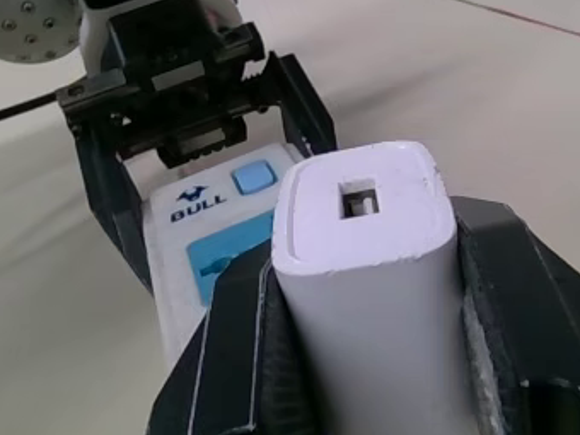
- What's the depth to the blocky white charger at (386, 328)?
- 7.6 cm
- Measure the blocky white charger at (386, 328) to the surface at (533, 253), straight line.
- 1.8 cm
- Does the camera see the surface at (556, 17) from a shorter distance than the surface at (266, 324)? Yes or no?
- No
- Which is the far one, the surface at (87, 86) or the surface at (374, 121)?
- The surface at (374, 121)
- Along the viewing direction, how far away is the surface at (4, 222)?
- 32.0 cm
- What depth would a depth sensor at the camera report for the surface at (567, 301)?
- 6.6 cm
